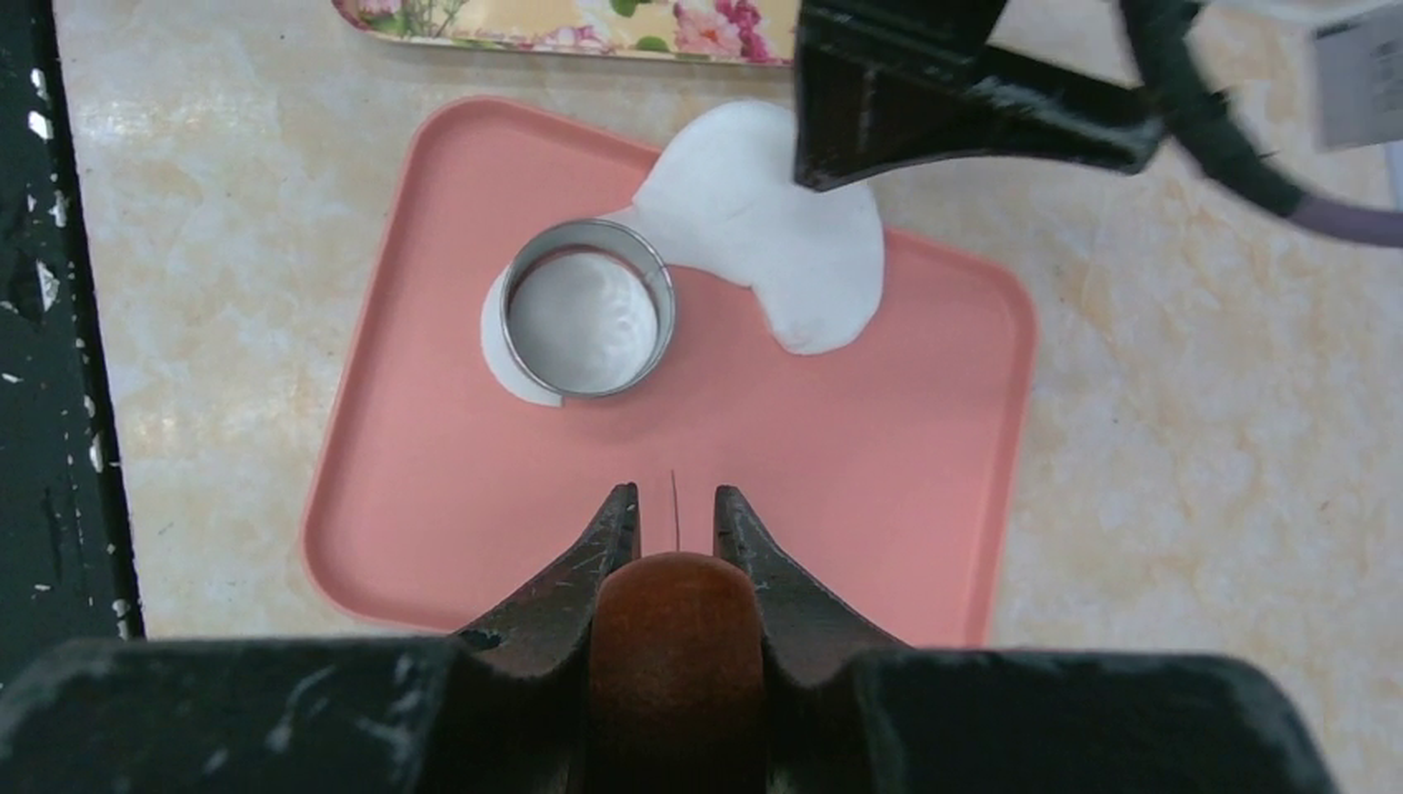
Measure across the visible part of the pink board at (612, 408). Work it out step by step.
Real span ≈ 31.1 cm
Edge pixels: (355, 337), (1004, 517)
Span in pixels = sqrt((1004 - 355)^2 + (517 - 337)^2) = 673 px
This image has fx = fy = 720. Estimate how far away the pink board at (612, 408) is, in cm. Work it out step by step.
Distance = focal length * real span / span in pixels = 720 * 31.1 / 673 = 33.3 cm
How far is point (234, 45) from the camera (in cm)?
28.8
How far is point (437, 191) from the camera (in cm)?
30.2
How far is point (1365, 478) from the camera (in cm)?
43.1
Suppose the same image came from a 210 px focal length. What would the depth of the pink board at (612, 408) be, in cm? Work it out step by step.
Distance = focal length * real span / span in pixels = 210 * 31.1 / 673 = 9.7 cm
